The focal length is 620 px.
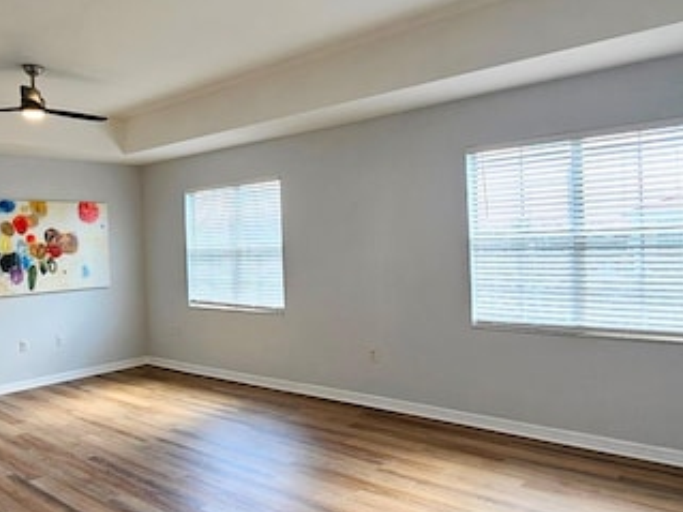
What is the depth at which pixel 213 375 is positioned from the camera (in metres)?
6.41

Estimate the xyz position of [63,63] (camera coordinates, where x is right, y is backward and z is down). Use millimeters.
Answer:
(-1963, -4180, -1356)

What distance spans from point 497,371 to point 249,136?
2873mm

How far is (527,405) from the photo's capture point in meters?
4.33

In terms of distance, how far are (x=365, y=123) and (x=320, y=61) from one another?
747 millimetres

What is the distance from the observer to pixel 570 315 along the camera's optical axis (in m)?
4.17

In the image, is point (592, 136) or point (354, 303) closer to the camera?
point (592, 136)

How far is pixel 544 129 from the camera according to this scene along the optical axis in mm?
4141

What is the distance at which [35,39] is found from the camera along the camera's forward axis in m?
3.69

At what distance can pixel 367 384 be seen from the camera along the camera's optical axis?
5.20 meters

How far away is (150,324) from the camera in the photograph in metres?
7.10

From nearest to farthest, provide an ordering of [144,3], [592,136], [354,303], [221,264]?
[144,3] → [592,136] → [354,303] → [221,264]

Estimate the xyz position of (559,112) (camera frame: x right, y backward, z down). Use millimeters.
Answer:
(1378, -4080, -920)

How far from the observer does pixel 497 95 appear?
4.32m

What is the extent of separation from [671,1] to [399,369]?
3.05 meters

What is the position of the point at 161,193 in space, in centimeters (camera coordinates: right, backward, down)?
(-205, -684, -70)

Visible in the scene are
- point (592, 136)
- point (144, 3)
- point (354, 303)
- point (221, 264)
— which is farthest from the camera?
point (221, 264)

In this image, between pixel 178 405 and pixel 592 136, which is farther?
pixel 178 405

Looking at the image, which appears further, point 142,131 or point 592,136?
point 142,131

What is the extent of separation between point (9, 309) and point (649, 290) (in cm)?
546

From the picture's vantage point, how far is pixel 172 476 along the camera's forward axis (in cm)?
365

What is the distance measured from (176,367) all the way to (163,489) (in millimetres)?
3452

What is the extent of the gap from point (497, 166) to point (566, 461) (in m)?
1.95
